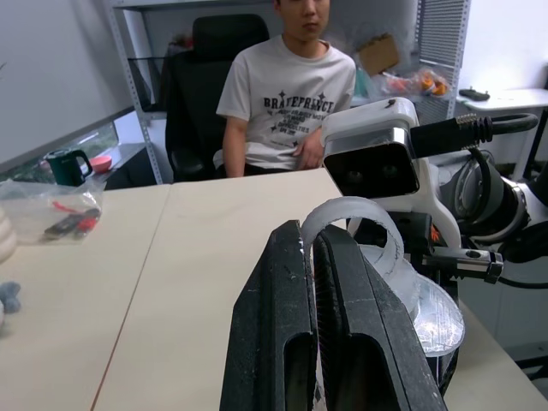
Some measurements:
depth reading for the seated person @ x=286, y=86: 1100 mm
depth to pixel x=316, y=235: 90 mm
depth difference (pixel x=319, y=55 farther than pixel x=148, y=293): 688 mm
distance from camera to pixel x=419, y=163: 170 mm
pixel x=241, y=95 to the seated person @ x=286, y=86 straight line: 150 mm
